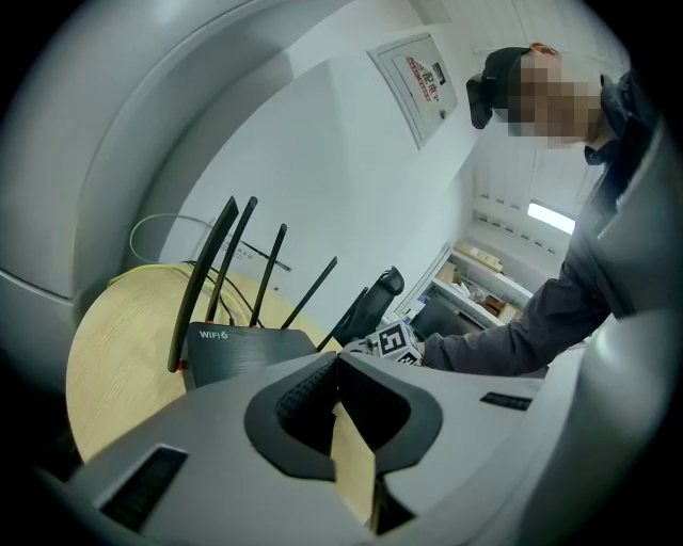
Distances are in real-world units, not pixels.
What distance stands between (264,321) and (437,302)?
1.596 meters

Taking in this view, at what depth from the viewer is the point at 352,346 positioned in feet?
1.198

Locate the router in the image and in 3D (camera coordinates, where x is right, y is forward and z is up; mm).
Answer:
(248, 347), at (-138, 207, -112)

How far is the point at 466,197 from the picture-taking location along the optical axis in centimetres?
171.5

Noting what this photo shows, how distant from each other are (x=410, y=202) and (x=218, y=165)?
842 mm

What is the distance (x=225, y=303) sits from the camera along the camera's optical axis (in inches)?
11.89

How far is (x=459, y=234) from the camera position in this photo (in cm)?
204.0

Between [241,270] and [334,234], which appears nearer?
[241,270]

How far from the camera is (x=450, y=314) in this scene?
4.376 ft

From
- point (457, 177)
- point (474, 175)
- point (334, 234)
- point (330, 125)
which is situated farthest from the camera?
point (474, 175)

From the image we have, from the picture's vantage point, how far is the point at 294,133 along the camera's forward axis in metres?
0.372

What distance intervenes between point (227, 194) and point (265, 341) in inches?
15.63

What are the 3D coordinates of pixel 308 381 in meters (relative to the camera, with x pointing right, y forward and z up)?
(-0.017, 0.072, -0.056)

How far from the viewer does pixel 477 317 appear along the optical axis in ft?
5.150

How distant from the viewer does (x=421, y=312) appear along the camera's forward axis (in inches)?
59.35

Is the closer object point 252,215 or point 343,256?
point 252,215

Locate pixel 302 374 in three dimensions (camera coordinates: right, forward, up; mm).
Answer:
(-20, 74, -53)

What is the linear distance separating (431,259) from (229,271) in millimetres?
1984
